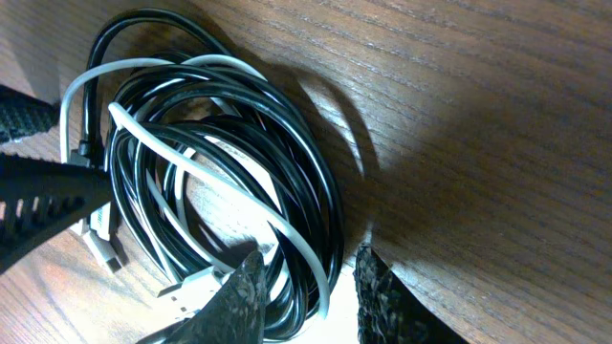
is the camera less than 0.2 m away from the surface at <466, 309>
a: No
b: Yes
b: Yes
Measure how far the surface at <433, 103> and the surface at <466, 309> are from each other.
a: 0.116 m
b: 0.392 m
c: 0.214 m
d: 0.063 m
d: 0.063 m
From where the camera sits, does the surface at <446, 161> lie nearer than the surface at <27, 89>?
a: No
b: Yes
b: Yes
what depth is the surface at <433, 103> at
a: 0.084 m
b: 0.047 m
a: 0.084 m
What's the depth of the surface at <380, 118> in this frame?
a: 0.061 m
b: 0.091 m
b: 0.091 m
